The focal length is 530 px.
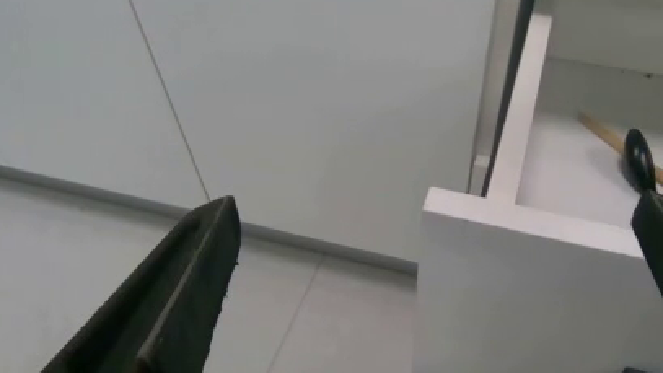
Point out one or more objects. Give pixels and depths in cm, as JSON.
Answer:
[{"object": "spoon", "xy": [642, 157], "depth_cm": 49.5}]

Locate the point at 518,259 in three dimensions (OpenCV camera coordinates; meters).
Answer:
(0.096, 0.037, 0.261)

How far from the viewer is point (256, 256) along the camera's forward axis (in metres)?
0.920

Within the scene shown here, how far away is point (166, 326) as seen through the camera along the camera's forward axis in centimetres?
9.1

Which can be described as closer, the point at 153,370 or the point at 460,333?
the point at 153,370

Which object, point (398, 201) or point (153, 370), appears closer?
point (153, 370)

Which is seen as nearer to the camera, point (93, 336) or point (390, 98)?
point (93, 336)

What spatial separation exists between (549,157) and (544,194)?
5.9 centimetres

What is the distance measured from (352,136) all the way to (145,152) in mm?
335

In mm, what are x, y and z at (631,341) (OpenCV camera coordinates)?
(169, 87, 276)

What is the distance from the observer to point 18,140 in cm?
90.1

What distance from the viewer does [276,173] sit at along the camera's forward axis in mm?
747

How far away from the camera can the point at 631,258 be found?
0.232m

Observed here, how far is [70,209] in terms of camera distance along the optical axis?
102.0cm

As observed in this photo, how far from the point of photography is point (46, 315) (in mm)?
874

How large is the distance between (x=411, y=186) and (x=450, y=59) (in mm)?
189

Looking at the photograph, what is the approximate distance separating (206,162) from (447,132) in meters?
0.357

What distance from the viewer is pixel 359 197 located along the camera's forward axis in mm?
722
